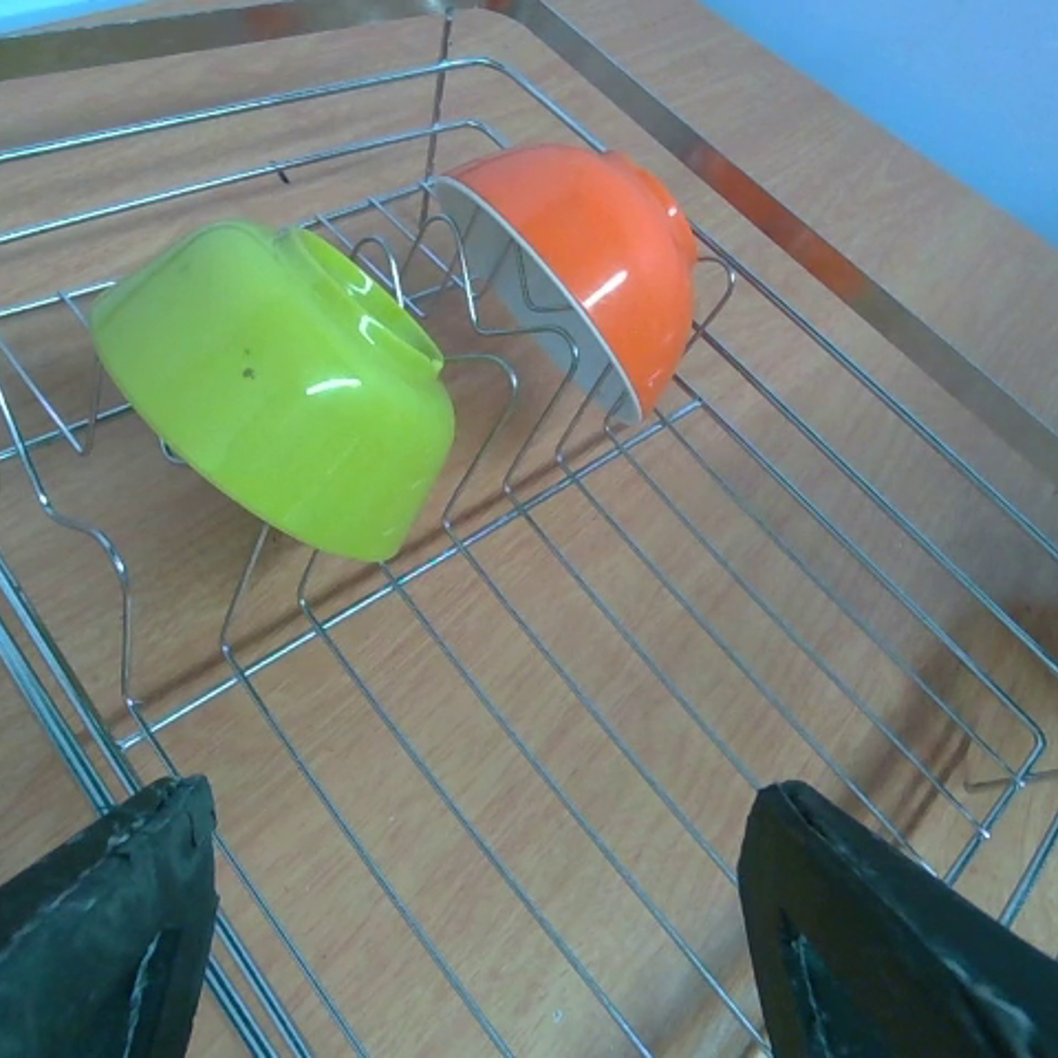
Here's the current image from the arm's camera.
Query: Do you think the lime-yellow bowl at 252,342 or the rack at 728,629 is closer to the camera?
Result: lime-yellow bowl
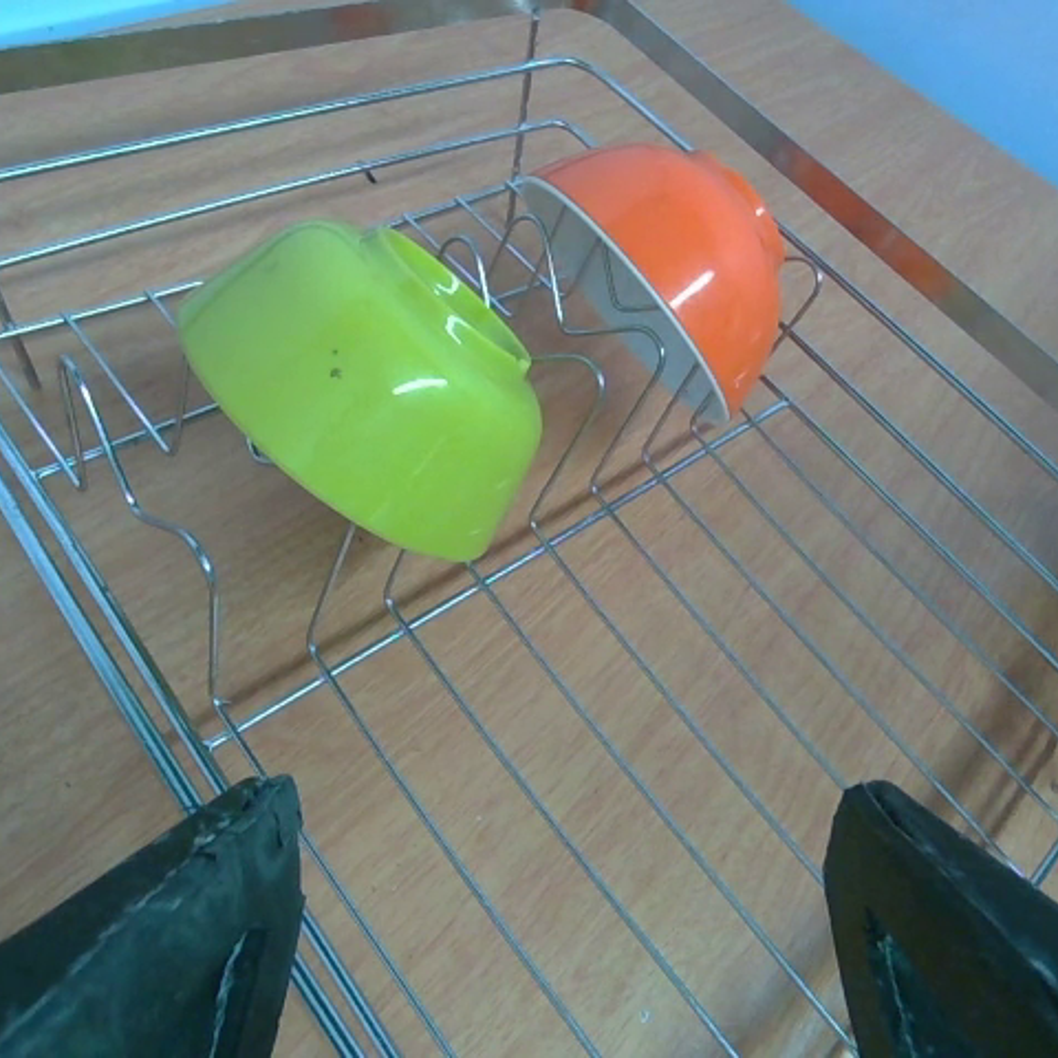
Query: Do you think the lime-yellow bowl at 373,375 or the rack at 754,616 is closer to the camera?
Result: lime-yellow bowl
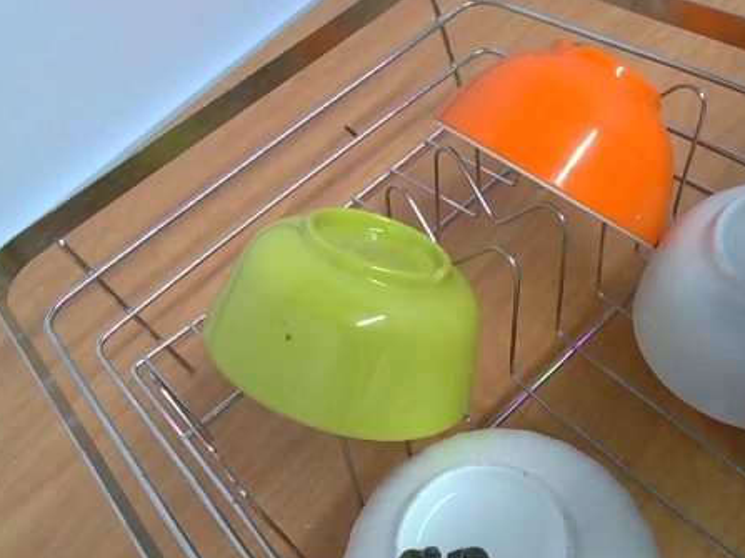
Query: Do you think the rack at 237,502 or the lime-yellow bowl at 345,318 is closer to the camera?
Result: lime-yellow bowl
